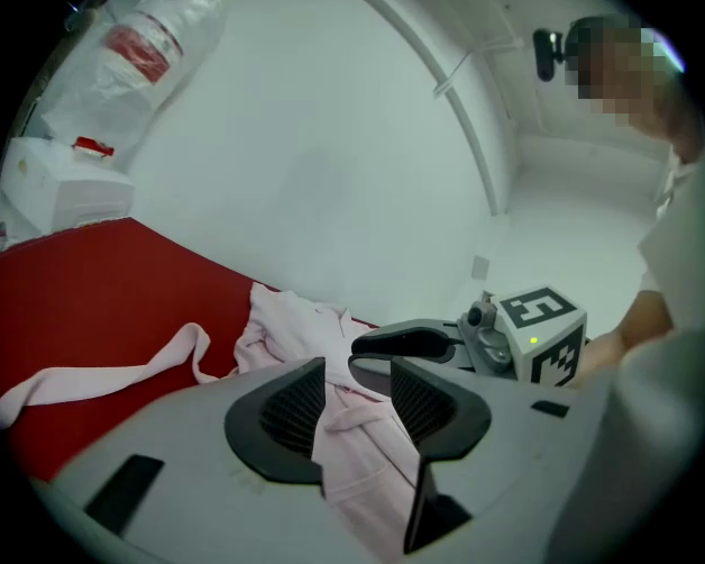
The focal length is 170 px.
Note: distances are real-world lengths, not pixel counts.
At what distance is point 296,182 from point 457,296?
58.79 inches

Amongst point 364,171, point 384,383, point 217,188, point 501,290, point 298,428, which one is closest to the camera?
point 298,428

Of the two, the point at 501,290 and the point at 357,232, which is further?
the point at 501,290

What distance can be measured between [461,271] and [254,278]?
4.700ft

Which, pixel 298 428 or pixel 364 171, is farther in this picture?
pixel 364 171

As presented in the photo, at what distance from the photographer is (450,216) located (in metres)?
0.928

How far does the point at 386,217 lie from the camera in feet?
2.244

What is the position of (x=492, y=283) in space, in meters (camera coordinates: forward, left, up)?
(1.255, -1.241, -0.023)

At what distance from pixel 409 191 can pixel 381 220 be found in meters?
0.213

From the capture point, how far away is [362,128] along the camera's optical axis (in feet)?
1.604

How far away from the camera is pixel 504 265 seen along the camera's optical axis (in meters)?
1.210

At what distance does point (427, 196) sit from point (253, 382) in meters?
0.953

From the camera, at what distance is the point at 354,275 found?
27.62 inches

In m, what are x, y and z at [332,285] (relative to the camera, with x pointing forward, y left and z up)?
(0.664, 0.077, -0.016)

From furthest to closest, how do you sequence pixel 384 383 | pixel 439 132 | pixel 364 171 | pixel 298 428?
pixel 439 132 > pixel 364 171 > pixel 384 383 > pixel 298 428

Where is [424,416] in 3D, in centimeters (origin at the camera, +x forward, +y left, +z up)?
(6.7, -3.5, -6.6)

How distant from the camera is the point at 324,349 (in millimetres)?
326

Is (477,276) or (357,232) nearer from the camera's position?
(357,232)

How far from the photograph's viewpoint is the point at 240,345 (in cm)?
20.4

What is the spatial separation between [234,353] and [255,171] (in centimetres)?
47.6

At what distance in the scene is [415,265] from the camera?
89.5cm

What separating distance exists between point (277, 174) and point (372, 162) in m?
0.353

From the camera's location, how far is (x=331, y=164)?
495 mm
